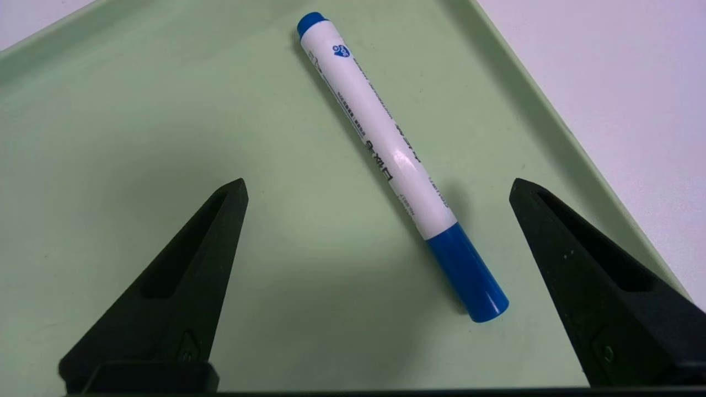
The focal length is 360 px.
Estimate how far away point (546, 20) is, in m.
0.17
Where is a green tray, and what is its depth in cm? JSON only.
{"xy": [111, 111], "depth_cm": 16.2}
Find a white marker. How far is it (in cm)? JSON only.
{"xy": [386, 149], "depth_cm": 14.4}
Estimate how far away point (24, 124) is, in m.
0.16
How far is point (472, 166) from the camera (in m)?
0.16
